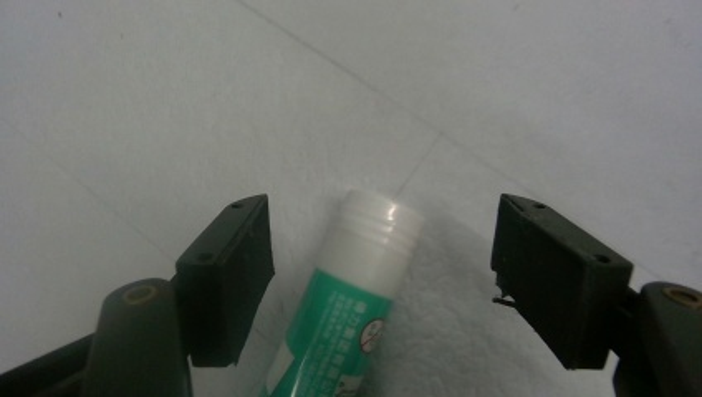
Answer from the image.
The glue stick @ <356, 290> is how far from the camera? 0.096 metres.
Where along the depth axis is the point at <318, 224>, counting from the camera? 0.126 metres.
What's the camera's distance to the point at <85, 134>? 0.134 metres.
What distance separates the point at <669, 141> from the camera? 0.129 metres.
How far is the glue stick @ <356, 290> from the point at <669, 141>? 0.127 metres.
